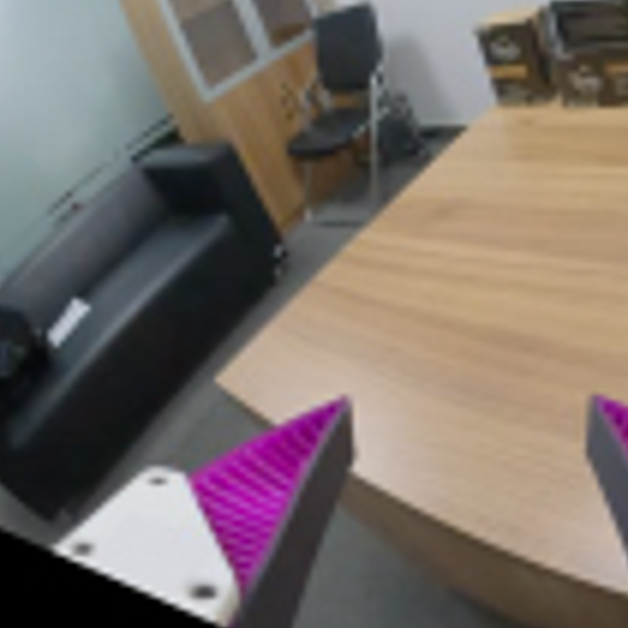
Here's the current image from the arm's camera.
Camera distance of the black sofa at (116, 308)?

76.5in.

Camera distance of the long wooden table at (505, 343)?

17.2in.

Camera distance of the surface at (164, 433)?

75.5in.

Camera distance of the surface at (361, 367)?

19.8in.

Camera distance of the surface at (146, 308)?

75.0in.

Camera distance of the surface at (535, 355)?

16.2in.

